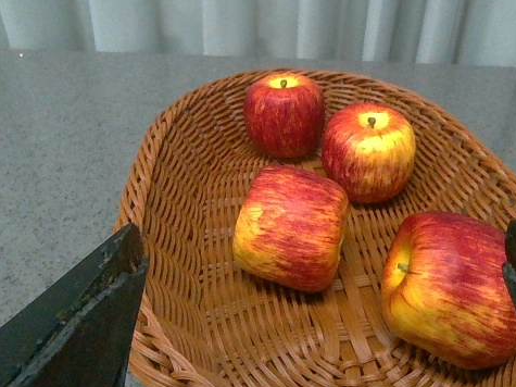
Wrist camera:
the yellow-red apple at 369,146 breadth - 6.7 centimetres
the apple basket at 217,328 camera range - 23.5 centimetres
